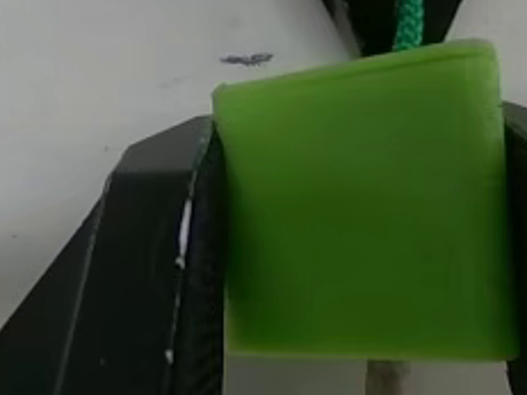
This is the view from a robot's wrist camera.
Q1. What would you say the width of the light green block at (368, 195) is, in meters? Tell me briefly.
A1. Just about 0.026 m.

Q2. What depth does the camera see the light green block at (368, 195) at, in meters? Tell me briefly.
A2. 0.085 m or so.

